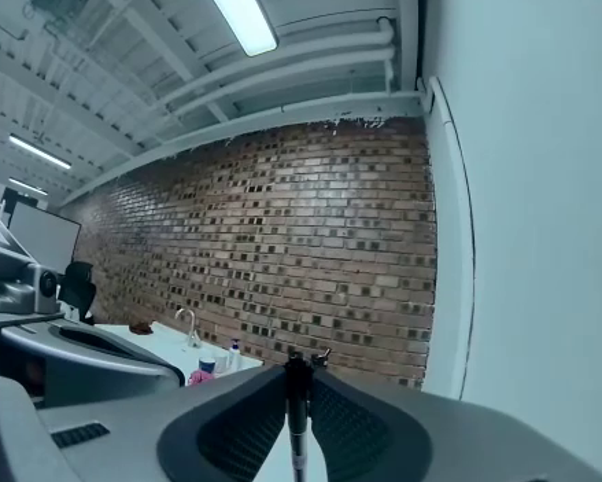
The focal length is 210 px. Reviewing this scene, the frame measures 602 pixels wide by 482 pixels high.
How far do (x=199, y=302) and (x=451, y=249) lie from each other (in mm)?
1491

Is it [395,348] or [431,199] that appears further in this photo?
[431,199]

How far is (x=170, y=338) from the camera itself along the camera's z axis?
120.6cm

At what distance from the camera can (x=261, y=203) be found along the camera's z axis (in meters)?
1.39

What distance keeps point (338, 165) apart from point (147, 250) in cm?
179.1

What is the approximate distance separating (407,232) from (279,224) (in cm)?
74.7

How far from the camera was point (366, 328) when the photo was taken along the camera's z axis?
0.94 meters

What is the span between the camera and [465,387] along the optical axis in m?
0.41

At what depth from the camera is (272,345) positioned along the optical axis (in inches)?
41.66

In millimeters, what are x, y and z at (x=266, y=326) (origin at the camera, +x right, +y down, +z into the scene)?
(-198, 480, 1105)

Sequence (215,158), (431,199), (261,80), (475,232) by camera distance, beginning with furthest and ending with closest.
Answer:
(215,158) > (261,80) > (431,199) > (475,232)

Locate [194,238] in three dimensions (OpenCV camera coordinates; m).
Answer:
(-0.820, -0.034, 1.505)

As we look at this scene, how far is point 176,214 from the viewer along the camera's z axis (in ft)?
5.50

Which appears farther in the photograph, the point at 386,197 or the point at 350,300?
the point at 386,197

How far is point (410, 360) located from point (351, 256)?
1.989 ft

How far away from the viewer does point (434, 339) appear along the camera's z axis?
778mm

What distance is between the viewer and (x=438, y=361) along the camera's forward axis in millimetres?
661
